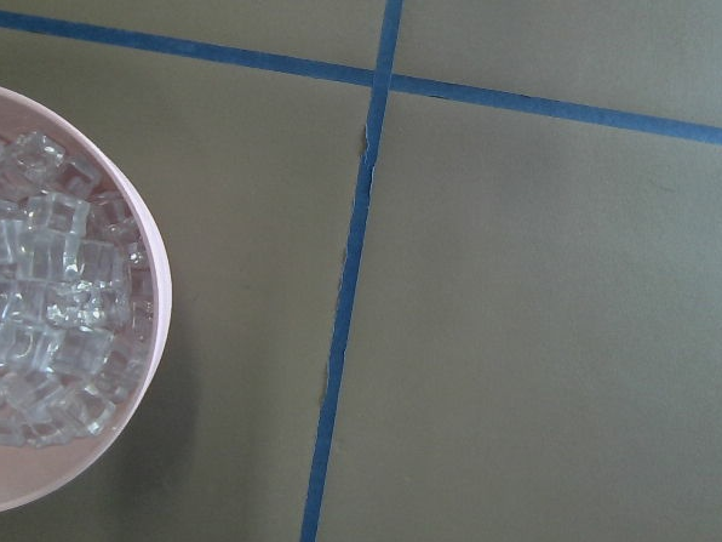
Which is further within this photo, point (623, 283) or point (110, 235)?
point (623, 283)

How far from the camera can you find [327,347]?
351mm

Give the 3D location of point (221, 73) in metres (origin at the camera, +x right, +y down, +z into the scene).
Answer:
(-0.085, -0.120, 0.342)

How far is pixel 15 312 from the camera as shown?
0.286 meters

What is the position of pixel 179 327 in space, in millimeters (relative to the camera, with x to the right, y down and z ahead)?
(-113, 35, 350)

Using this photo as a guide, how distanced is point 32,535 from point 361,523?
0.209m

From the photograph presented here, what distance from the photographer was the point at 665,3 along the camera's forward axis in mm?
340

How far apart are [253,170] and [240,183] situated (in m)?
0.012

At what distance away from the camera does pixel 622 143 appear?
1.131 ft

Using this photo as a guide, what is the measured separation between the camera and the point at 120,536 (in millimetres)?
356

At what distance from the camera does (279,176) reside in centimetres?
34.5

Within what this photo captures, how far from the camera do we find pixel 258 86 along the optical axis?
343 millimetres

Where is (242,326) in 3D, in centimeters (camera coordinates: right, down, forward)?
(-7.4, 3.5, 35.0)

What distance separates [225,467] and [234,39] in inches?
10.43

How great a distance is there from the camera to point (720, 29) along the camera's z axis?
341 millimetres

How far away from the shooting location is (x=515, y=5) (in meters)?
0.340

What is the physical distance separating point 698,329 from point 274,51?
0.316m

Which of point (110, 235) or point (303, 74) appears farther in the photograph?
point (303, 74)

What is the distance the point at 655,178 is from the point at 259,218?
0.247m

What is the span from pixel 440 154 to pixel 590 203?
9.8cm
